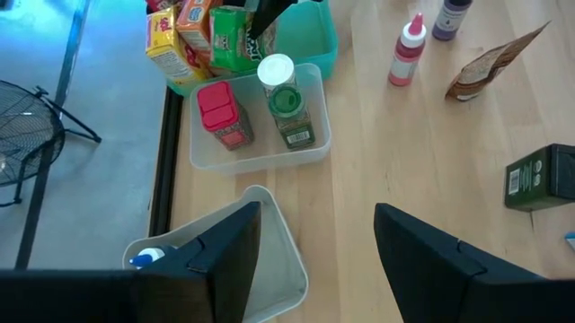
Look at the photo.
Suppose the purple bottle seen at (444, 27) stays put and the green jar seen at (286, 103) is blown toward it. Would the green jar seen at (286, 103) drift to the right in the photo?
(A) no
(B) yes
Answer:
B
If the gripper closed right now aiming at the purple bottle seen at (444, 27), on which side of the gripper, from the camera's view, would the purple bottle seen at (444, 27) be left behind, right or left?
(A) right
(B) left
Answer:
A
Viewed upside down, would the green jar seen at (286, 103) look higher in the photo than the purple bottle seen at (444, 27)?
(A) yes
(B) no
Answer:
A
